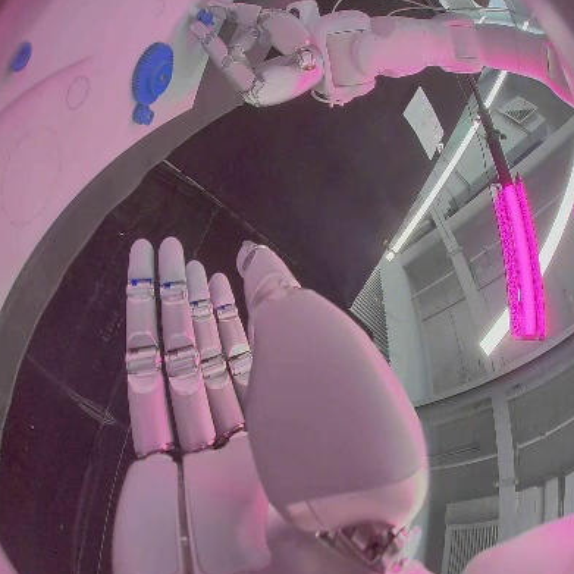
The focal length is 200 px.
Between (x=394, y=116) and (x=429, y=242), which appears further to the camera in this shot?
(x=429, y=242)

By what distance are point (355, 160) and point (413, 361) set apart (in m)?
2.09

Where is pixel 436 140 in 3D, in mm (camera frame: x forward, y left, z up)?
(869, -880, 723)

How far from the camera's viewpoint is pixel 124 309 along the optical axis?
546 mm

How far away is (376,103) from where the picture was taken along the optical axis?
78.8 centimetres

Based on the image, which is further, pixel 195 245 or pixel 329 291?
pixel 329 291

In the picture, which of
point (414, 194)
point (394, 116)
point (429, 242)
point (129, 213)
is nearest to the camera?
point (129, 213)

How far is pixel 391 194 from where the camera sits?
3.235ft

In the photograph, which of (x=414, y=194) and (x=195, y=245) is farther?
(x=414, y=194)

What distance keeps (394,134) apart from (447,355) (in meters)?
2.53

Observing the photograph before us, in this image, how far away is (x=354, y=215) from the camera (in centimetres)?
101.0

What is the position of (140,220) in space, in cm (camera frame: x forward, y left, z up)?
(66.6, 59.7, 23.1)

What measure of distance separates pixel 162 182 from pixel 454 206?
13.048 feet

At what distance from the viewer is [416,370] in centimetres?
205.0

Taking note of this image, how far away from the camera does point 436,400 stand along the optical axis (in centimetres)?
133.5

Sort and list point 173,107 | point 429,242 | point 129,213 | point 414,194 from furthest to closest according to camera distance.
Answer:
point 429,242 → point 414,194 → point 129,213 → point 173,107

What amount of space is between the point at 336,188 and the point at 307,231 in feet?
0.76

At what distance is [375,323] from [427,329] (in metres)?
1.58

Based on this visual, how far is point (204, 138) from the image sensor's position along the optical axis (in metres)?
0.78

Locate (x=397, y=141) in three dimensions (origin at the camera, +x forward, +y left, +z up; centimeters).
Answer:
(86.8, -58.2, 63.4)

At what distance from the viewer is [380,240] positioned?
3.572 ft

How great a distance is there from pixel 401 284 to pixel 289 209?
2493 mm

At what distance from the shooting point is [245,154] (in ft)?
2.73
